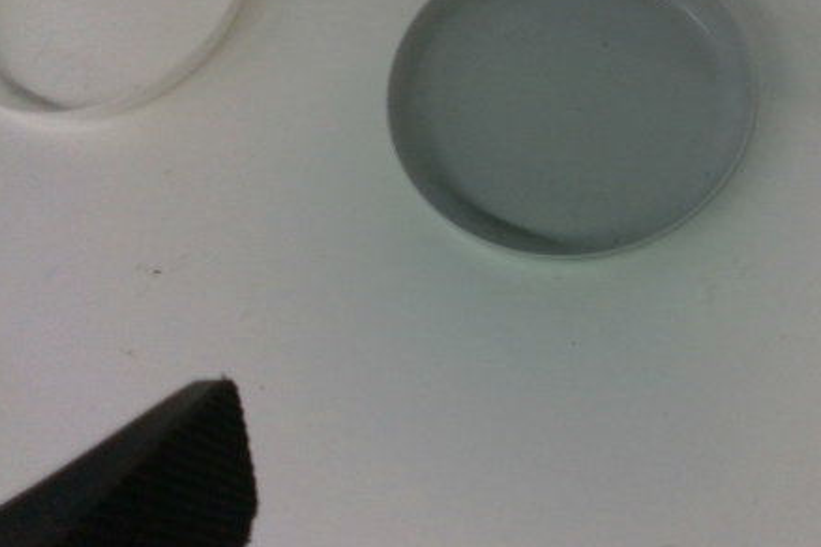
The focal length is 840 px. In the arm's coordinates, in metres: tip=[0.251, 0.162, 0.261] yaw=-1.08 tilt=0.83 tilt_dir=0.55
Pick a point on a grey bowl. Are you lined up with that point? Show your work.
Grey bowl: pixel (570, 90)
Spot straight below the gripper: below the picture
Offset right in the picture ≈ -0.013 m
Offset up in the picture ≈ 0.245 m
Picture right, in the arm's axes = (cos(yaw), sin(yaw)) = (cos(-1.08), sin(-1.08)) = (0.471, -0.882)
Picture up, in the arm's axes = (-sin(yaw), cos(yaw)) = (0.882, 0.471)
Move = offset right × picture right + offset up × picture up = -0.013 × (0.471, -0.882) + 0.245 × (0.882, 0.471) = (0.210, 0.127) m
New position = tip + move = (0.251, 0.162) + (0.210, 0.127) = (0.461, 0.289) m
Length of the move = √(0.210² + 0.127²) = 0.245 m
Lined up (within 0.02 m)? 0.245 ≥ 0.02, so no
